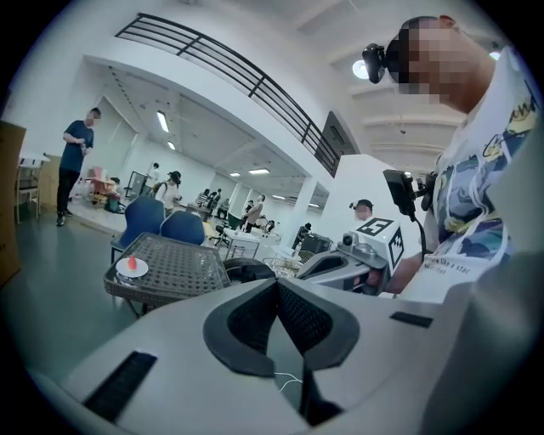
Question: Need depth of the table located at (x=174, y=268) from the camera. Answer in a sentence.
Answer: The camera is 2.0 feet from the table located at (x=174, y=268).

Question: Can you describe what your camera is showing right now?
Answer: I see a large white hall with a balcony railing above, people standing and working in the background, blue chairs by a dark woven-looking table holding a small red item on a white disc, and a person with a head-mounted device close by on the right.

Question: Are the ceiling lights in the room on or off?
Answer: The ceiling lights are on.

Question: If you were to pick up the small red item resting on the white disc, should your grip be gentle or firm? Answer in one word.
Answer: Gentle

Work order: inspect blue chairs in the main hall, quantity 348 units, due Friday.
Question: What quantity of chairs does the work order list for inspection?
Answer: 348 units

